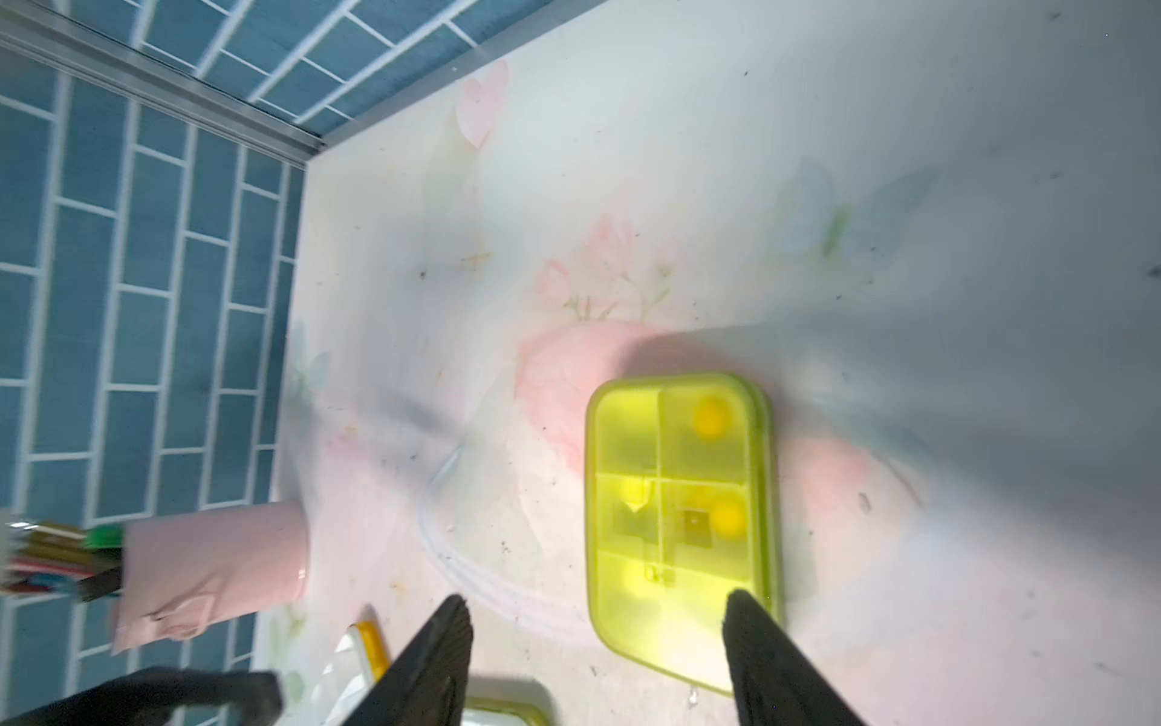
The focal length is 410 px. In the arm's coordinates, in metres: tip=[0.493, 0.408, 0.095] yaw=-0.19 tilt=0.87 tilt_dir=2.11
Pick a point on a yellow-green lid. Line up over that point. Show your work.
Yellow-green lid: at (679, 460)
Going straight down, the gripper lands at: (690, 554)
Offset right in the image ≈ -0.003 m
Offset up in the image ≈ 0.029 m
Image right, in the arm's axes = (cos(yaw), sin(yaw)) = (cos(-0.19), sin(-0.19)) = (0.982, -0.189)
Image up, in the arm's axes = (-sin(yaw), cos(yaw)) = (0.189, 0.982)
Move = offset right · image right + offset up · image up = -0.003 · (0.982, -0.189) + 0.029 · (0.189, 0.982) = (0.003, 0.029) m
Goal = tip + move = (0.493, 0.408) + (0.003, 0.029) = (0.496, 0.437) m
Length of the move = √(0.003² + 0.029²) = 0.029 m
Lined up before moving (within 0.02 m)? 0.029 ≥ 0.02, so no
